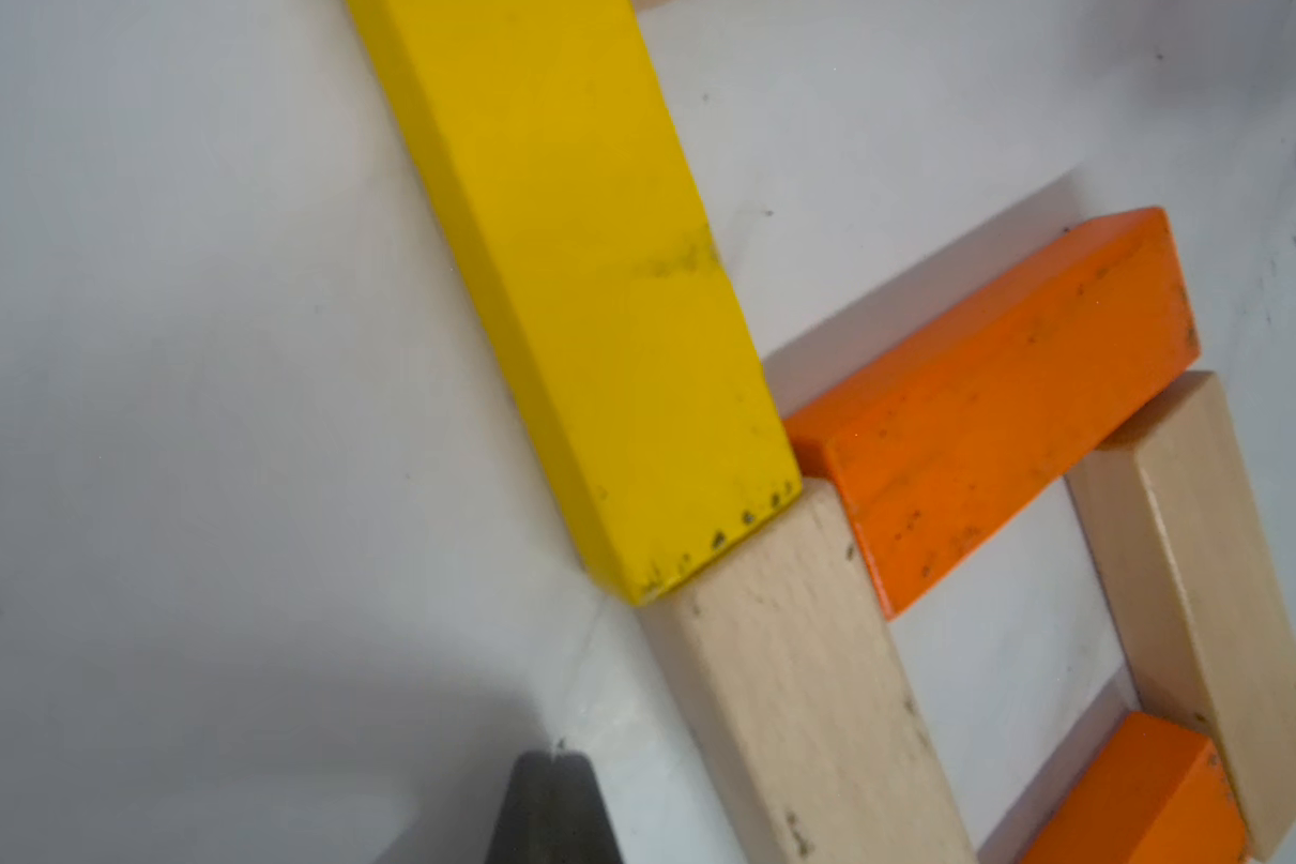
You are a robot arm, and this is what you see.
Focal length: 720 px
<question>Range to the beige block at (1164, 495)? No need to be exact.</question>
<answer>13 cm</answer>
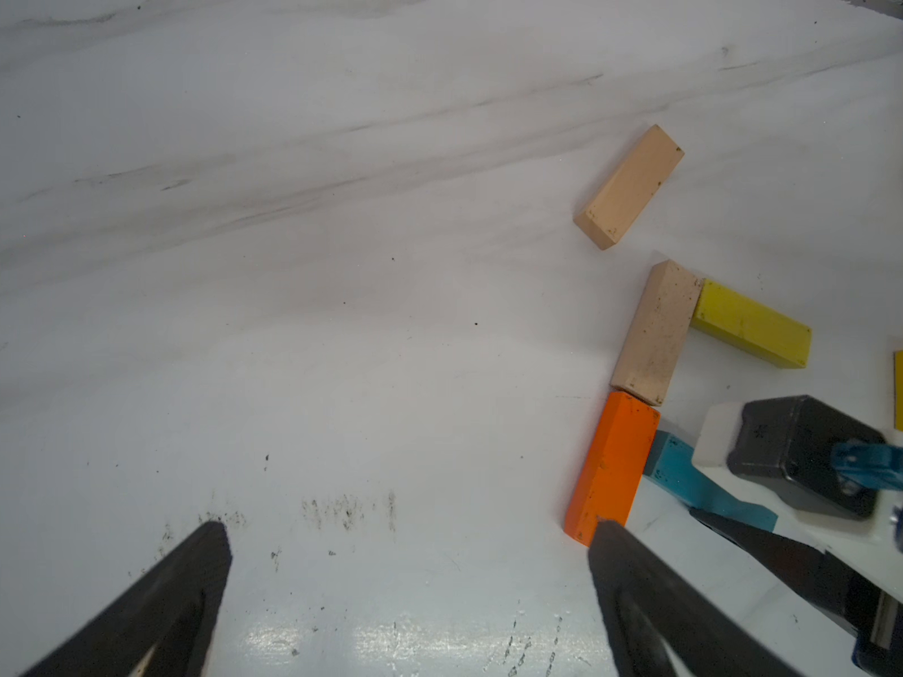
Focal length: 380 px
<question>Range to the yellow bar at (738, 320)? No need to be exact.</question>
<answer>25 cm</answer>
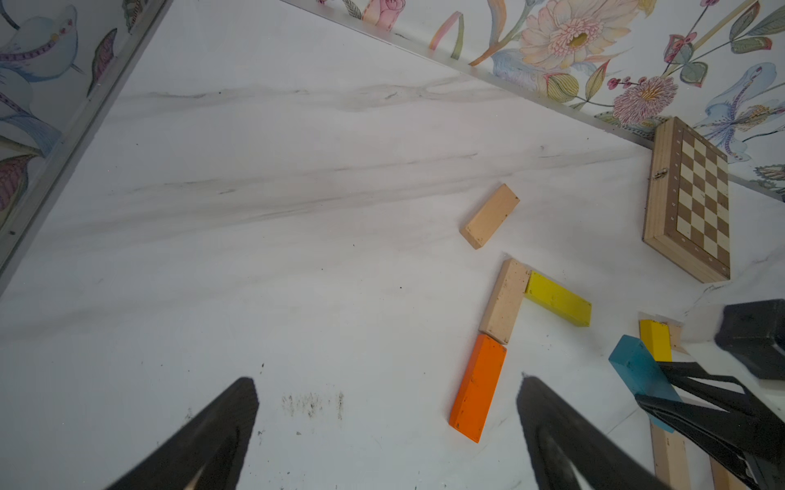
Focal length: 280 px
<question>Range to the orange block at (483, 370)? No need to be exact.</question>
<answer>28 cm</answer>
